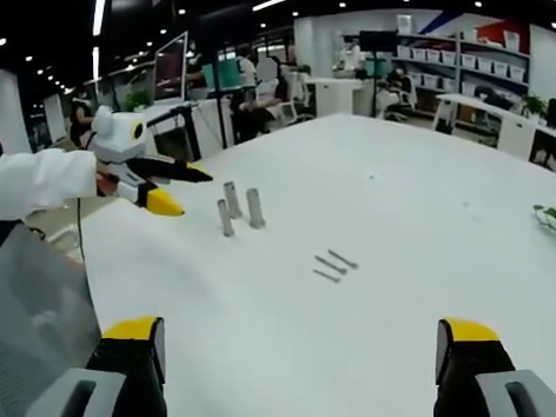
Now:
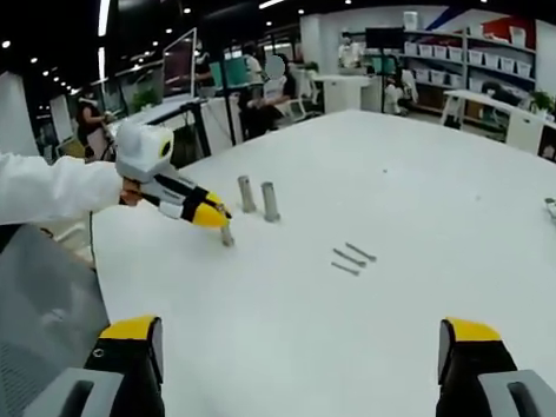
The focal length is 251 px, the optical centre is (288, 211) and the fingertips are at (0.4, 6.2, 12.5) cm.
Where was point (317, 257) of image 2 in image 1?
[301, 264]
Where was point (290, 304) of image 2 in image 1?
[273, 309]
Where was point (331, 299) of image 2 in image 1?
[313, 306]
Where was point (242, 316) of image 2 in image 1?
[227, 320]
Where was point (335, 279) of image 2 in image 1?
[319, 286]
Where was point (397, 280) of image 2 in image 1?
[380, 287]
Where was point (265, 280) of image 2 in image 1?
[250, 286]
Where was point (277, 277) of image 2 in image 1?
[261, 283]
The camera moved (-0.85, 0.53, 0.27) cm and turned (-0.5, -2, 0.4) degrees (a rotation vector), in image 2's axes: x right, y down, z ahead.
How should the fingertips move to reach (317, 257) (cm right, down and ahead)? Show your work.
In image 1: (301, 264)
Lens distortion: small
With the camera's turn undone = (301, 264) rotated by (0.5, 2, -0.4) degrees = (310, 262)
Disparity in x = 310 − 317 = -7 px, too small to triangulate
Estimated depth ≈ 33.2 cm
Right of the camera = (x − centre x) × depth ÷ focal length = (317 − 288) × 33.2 ÷ 251 = 3.8 cm
Down from the camera = (y − centre y) × depth ÷ focal length = (257 − 211) × 33.2 ÷ 251 = 6.1 cm
Offset = (right, down, depth) − fingertips = (3.8, 6.1, 33.2) − (0.4, 6.2, 12.5) = (3.4, -0.1, 20.7) cm
Would the fingertips close on that exact spot? no
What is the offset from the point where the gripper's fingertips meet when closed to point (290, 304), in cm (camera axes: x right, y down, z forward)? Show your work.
In image 1: (273, 309)
Lens distortion: small
With the camera's turn undone = (273, 309) rotated by (0.5, 2, -0.4) degrees = (282, 306)
Disparity in x = 282 − 290 = -8 px, too small to triangulate
Estimated depth ≈ 27.2 cm
Right of the camera ≈ 0.2 cm
Down from the camera ≈ 10.6 cm
Offset = (right, down, depth) − fingertips = (0.2, 10.6, 27.2) − (0.4, 6.2, 12.5) = (-0.2, 4.4, 14.7) cm
Would the fingertips close on that exact spot? no
